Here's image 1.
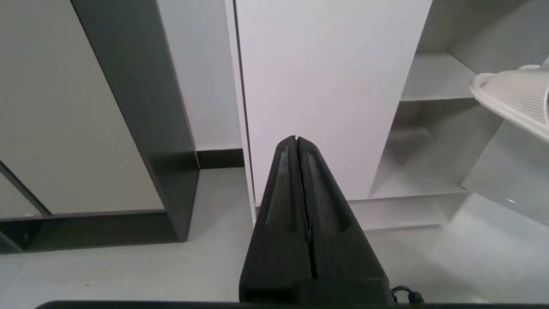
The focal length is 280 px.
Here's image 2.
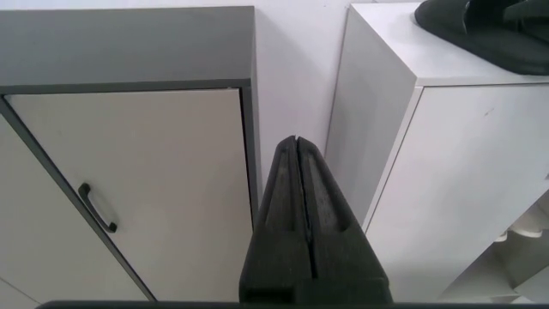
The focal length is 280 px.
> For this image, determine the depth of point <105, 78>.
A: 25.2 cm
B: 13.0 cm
A
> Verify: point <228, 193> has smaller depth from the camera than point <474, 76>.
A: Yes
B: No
B
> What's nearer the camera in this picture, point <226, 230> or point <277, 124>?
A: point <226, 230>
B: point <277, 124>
A
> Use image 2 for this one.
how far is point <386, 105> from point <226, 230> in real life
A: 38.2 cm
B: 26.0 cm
B
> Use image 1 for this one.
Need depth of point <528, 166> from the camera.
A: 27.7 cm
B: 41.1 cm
B
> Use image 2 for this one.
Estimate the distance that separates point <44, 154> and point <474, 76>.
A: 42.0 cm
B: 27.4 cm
A
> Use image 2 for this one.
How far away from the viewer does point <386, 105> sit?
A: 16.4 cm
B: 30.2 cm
B
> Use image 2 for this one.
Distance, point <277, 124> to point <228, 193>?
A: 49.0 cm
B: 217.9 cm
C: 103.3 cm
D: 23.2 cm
D
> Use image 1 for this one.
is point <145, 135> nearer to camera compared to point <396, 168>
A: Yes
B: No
A
